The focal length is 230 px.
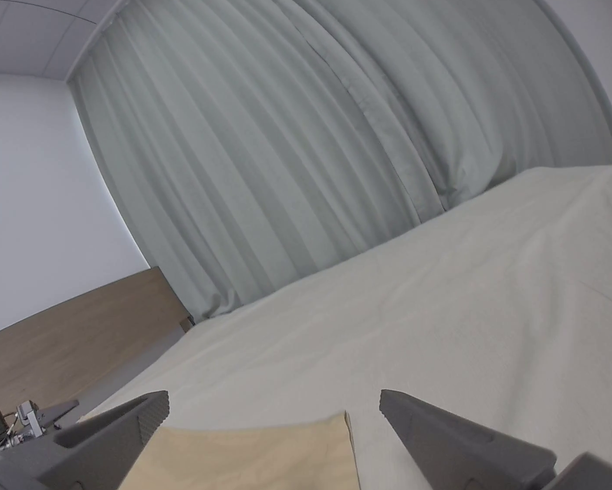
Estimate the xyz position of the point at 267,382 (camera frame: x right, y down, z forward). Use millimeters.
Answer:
(-62, 234, 340)

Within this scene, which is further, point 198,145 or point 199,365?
point 198,145

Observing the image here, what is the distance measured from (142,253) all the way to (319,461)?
1.555 meters

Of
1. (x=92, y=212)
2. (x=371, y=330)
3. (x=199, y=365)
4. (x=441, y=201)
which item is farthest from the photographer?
(x=92, y=212)

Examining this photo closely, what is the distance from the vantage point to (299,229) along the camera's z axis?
3.474 ft

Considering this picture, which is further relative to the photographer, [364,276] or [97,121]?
[97,121]

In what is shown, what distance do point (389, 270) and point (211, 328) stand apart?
0.833 m

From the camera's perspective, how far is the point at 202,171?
110.8cm

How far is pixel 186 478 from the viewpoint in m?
0.150

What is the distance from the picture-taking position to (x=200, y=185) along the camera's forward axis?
113.7cm

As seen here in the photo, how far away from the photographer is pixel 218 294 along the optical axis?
1.213 m

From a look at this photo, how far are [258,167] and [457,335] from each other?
1.007 metres

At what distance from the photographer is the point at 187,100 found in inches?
41.21

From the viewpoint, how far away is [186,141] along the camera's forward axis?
1069 millimetres

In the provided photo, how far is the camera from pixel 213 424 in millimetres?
267

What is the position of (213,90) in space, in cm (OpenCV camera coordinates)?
(-43.8, -80.6, 99.3)

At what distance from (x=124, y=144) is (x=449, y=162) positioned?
1.755 m

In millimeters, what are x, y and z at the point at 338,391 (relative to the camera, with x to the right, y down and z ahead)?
(46, 181, 248)

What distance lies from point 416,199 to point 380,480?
98.0 cm

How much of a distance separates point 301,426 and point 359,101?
3.527 feet

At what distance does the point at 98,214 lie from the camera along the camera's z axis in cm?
107.8

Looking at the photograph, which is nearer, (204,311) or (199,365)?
(199,365)

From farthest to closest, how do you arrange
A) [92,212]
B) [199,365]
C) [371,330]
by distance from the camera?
[92,212]
[199,365]
[371,330]
